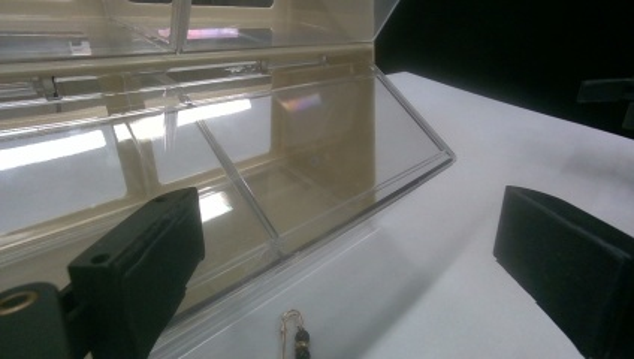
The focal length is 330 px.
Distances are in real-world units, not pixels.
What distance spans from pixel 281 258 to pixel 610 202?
1.229 ft

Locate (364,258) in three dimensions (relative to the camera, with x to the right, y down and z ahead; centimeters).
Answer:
(3.3, 5.5, 22.8)

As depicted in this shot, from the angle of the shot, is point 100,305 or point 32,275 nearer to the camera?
point 100,305

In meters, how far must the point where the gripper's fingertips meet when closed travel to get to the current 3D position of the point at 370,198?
0.041

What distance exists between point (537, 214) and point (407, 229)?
18.7 cm

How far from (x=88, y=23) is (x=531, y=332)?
29.9 cm

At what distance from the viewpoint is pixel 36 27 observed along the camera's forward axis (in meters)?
0.149

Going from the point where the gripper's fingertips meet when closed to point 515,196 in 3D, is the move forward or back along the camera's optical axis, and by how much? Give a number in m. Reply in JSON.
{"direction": "back", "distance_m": 0.031}

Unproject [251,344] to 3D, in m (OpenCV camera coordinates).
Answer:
(-0.034, 0.086, 0.167)

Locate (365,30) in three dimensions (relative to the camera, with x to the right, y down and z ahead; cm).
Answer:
(3.2, -9.9, 21.5)

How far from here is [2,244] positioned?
201 mm

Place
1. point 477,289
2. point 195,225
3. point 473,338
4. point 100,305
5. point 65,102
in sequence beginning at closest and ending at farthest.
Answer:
point 100,305, point 195,225, point 65,102, point 473,338, point 477,289

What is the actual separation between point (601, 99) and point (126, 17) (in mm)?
465

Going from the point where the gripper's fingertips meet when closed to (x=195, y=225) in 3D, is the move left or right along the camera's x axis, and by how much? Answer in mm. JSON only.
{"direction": "left", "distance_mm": 42}

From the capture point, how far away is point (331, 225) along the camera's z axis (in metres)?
0.134

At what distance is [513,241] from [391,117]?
14.7 cm

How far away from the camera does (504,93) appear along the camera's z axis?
2.218ft

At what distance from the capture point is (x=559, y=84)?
1.962 ft

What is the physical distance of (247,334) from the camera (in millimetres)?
172

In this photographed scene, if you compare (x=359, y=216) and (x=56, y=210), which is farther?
(x=56, y=210)

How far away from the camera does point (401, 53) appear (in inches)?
32.82

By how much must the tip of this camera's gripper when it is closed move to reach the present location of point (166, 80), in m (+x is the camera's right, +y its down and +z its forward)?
(-0.074, -0.050, 0.025)

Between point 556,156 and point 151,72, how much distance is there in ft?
1.524

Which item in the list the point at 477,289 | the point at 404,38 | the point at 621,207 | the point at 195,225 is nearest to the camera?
the point at 195,225

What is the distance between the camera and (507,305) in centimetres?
20.5

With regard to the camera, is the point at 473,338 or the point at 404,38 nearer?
the point at 473,338

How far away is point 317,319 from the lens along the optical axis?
18.4 centimetres
